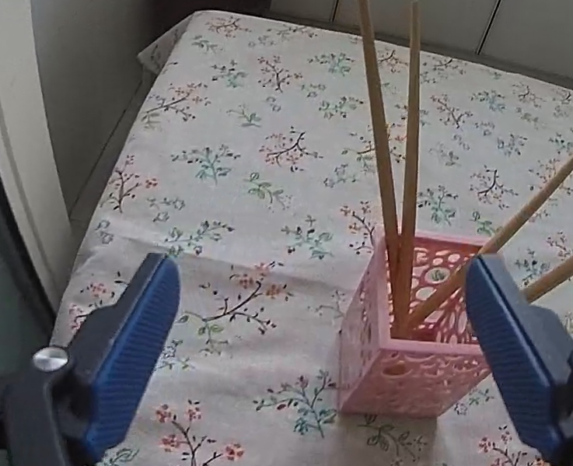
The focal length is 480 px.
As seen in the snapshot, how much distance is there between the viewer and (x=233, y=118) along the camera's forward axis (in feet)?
1.442

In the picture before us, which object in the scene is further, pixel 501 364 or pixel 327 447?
pixel 327 447

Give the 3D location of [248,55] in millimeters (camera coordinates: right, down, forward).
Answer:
(-44, -194, 503)

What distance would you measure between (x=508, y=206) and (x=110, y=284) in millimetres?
354

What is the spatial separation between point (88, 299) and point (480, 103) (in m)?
0.474

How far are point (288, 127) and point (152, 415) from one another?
0.944 ft

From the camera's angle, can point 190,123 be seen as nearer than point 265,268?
No

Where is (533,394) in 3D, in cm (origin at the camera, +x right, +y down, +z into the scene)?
(4.3, 3.1, 7.5)

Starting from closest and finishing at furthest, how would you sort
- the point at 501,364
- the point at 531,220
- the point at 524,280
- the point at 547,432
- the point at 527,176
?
the point at 547,432, the point at 501,364, the point at 524,280, the point at 531,220, the point at 527,176

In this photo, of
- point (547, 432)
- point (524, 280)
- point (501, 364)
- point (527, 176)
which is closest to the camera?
point (547, 432)

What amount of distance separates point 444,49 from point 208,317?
1.066 m

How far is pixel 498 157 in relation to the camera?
469 mm

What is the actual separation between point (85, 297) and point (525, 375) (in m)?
0.287

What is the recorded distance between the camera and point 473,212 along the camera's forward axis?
0.413m

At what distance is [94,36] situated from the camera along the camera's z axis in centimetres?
64.8

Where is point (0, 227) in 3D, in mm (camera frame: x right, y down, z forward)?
(-207, 5, 304)

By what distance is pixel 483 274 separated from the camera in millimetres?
105

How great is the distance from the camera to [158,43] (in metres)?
0.624

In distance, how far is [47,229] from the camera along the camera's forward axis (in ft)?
1.204

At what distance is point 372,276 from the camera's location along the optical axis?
0.819 ft

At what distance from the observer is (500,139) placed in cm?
48.8

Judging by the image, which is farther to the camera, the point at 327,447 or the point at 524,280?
the point at 524,280

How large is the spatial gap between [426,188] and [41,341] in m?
0.398
